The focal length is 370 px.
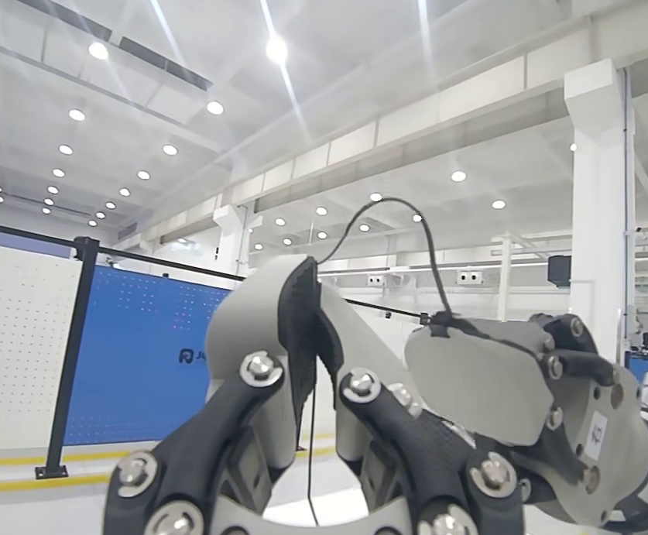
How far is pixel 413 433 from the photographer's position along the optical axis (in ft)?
0.25

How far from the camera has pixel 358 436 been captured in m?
0.08

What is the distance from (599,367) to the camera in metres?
0.15

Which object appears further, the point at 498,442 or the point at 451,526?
the point at 498,442

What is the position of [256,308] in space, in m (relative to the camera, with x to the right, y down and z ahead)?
(-0.018, 0.011, 0.100)

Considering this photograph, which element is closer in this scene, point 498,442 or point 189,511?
point 189,511

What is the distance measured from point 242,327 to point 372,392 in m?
0.04

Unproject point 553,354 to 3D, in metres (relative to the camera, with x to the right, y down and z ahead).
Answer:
(0.088, 0.033, 0.142)

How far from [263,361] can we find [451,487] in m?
0.05

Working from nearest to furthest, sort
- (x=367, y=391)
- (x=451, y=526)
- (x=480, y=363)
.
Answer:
(x=451, y=526) → (x=367, y=391) → (x=480, y=363)

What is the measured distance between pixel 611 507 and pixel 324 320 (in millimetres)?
156

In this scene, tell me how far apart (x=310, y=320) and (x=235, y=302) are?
2.3cm

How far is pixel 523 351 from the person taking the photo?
0.12 meters

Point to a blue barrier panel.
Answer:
[141,357]

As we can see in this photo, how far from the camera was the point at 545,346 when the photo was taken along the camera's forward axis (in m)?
0.15

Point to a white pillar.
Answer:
(598, 186)

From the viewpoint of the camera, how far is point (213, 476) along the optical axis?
0.225 feet

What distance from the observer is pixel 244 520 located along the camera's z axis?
0.06 meters

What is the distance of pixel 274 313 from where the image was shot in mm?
98
